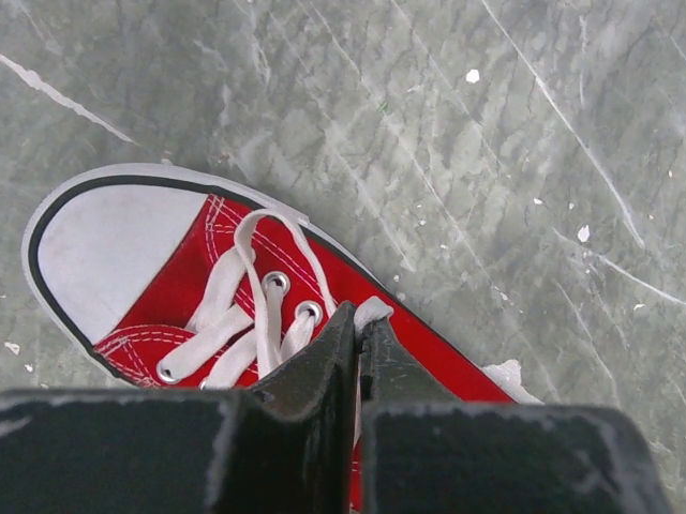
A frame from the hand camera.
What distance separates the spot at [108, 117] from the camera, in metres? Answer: The depth is 0.212 m.
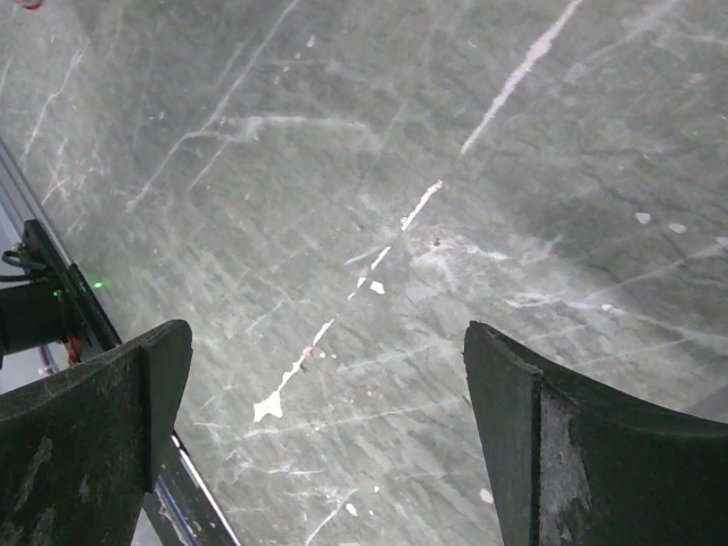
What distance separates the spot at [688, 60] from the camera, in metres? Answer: The depth is 0.160 m.
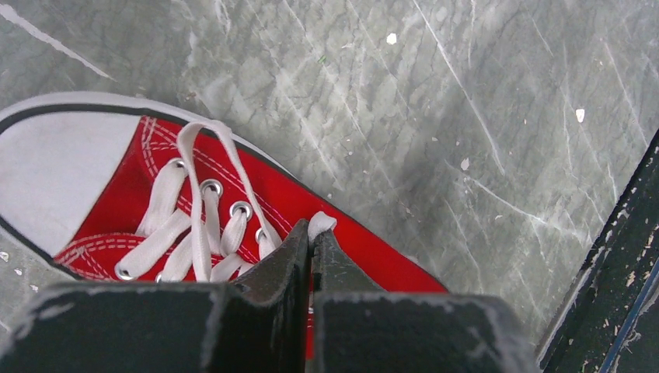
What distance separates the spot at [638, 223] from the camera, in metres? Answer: The depth is 0.271 m.
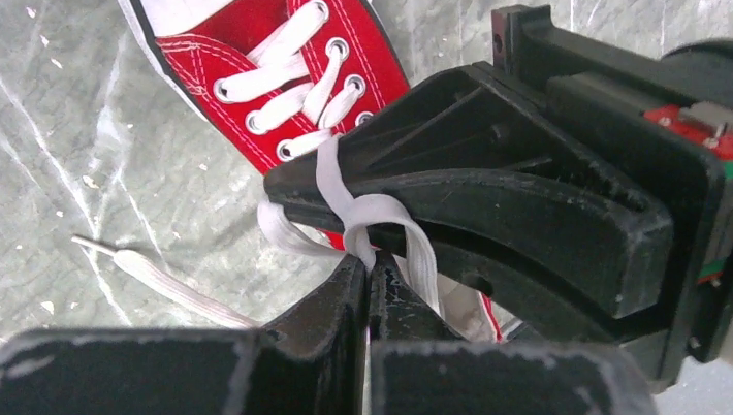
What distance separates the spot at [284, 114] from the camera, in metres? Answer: The depth is 0.177 m.
